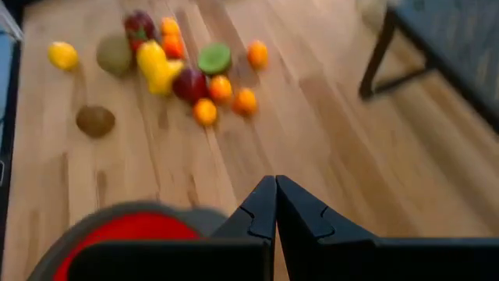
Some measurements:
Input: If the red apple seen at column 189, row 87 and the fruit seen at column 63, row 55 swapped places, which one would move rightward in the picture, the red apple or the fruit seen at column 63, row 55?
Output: the fruit
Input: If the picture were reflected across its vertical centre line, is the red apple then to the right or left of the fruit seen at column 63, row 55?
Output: left
